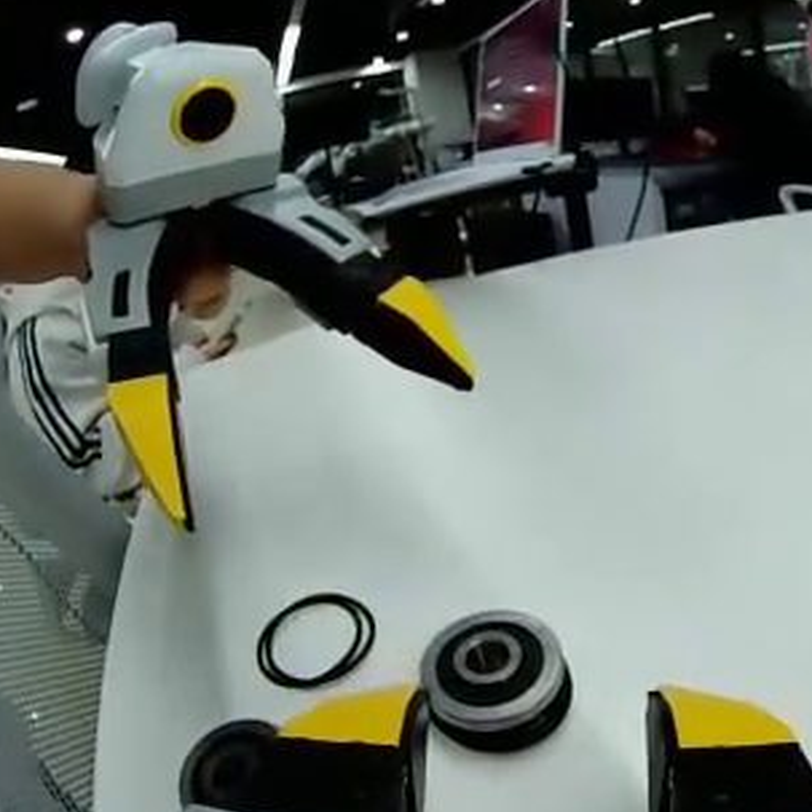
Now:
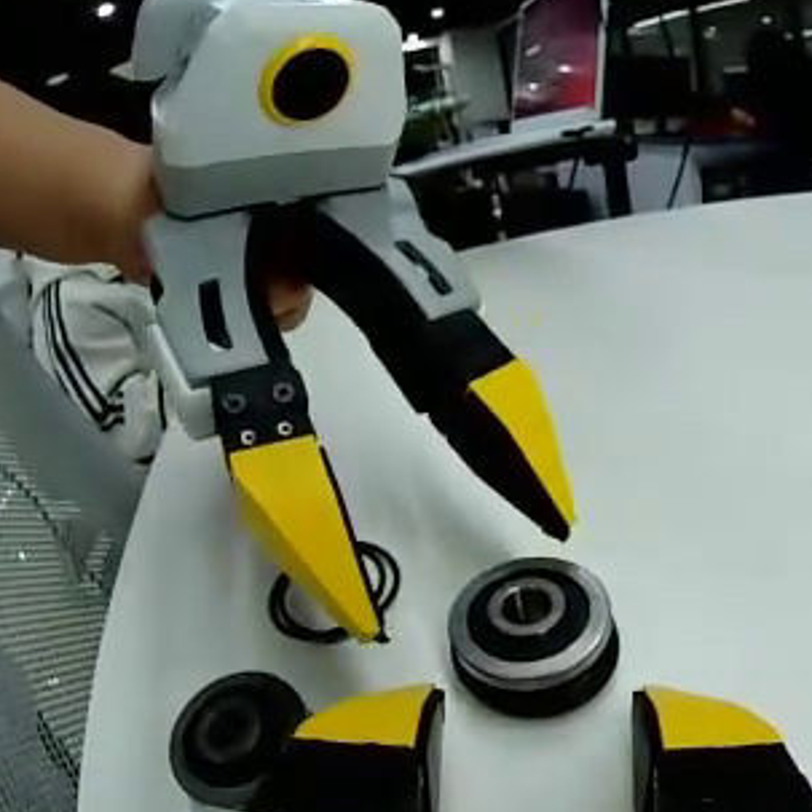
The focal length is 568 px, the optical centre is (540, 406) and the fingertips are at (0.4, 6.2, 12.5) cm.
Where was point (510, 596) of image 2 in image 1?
[472, 649]
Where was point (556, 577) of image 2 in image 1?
[512, 629]
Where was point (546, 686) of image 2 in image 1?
[507, 727]
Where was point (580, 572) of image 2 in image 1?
[533, 622]
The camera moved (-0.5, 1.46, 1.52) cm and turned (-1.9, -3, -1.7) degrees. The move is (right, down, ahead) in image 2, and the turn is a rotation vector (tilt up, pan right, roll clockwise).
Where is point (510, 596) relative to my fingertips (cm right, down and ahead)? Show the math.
In image 1: (472, 649)
Lens distortion: too large to triangulate
Depth ≈ 14.0 cm
Right of the camera ≈ -0.8 cm
Down from the camera ≈ 4.9 cm
From the fingertips = (right, down, depth) - fingertips = (-0.8, 4.9, 14.0) - (0.4, 6.2, 12.5) = (-1.2, -1.3, 1.5) cm
Between the fingers? maybe
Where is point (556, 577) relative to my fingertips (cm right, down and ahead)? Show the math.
In image 1: (512, 629)
Lens distortion: too large to triangulate
Depth ≈ 14.5 cm
Right of the camera = (x - centre x) · depth / focal length = (556 - 540) · 14.5 / 568 = 0.4 cm
Down from the camera = (y - centre y) · depth / focal length = (577 - 406) · 14.5 / 568 = 4.4 cm
From the fingertips = (right, down, depth) - fingertips = (0.4, 4.4, 14.5) - (0.4, 6.2, 12.5) = (0.0, -1.8, 2.0) cm
Between the fingers? no
